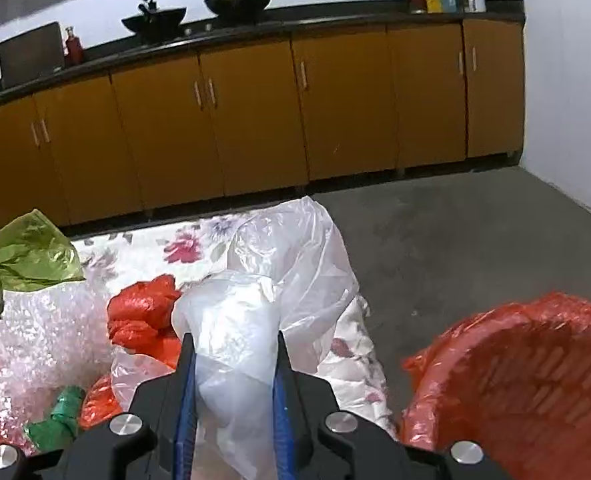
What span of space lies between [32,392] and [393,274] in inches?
45.48

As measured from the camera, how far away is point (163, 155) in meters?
1.663

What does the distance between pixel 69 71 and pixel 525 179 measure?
7.090 ft

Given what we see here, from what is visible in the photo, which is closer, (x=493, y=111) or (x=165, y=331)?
(x=165, y=331)

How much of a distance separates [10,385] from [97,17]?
217.1 cm

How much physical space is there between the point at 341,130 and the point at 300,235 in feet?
5.464

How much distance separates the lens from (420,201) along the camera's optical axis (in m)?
1.711

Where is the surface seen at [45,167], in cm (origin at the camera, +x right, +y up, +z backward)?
(-110.9, 33.6, -158.1)

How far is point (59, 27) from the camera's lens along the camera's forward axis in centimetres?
172.9

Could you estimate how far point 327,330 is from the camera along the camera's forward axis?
12.7 centimetres

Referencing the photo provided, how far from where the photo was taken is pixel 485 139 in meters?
1.841

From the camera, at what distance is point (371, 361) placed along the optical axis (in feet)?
1.092

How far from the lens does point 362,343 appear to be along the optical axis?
348 millimetres

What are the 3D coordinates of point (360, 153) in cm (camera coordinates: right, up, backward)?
(29.5, 38.4, -179.3)

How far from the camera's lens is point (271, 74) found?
5.167 feet

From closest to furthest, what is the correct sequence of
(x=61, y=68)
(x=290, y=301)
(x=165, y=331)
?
(x=290, y=301), (x=165, y=331), (x=61, y=68)

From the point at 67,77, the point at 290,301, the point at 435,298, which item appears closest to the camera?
the point at 290,301

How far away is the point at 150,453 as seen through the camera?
0.068 meters

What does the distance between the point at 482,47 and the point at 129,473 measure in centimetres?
202.6

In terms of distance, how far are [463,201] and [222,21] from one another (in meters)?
1.338

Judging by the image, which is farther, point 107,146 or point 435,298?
point 107,146

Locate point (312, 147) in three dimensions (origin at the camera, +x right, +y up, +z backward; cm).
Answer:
(7.9, 39.7, -175.0)
